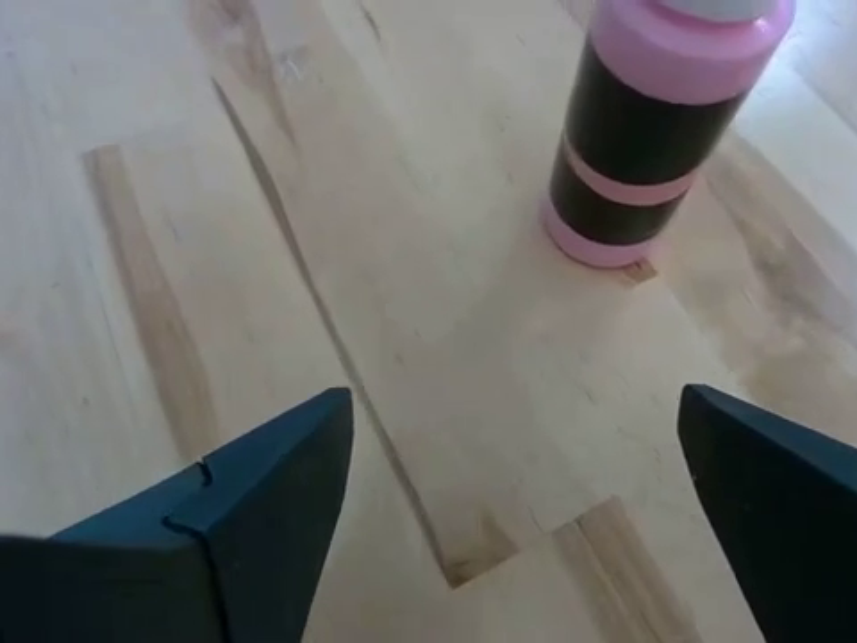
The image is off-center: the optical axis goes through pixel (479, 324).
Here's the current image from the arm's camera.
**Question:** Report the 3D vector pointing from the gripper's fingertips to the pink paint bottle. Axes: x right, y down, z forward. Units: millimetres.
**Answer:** [23, -62, -14]

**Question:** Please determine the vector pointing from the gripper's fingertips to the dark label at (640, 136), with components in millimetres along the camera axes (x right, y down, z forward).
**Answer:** [22, -54, 4]

